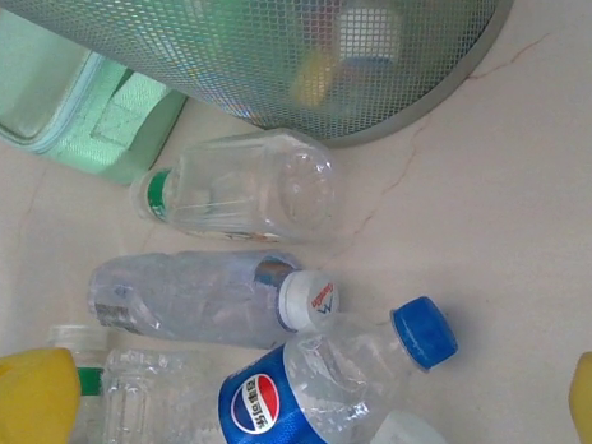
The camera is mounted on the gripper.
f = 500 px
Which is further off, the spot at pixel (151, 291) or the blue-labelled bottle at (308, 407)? The spot at pixel (151, 291) is further away.
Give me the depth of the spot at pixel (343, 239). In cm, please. Looks like 29.6 cm.
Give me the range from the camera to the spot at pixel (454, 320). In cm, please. It's roughly 24.7 cm from the lens.
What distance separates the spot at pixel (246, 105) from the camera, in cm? Roughly 26.1 cm.
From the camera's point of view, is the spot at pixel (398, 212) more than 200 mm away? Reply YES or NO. YES
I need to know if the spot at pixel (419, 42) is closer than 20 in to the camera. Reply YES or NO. YES
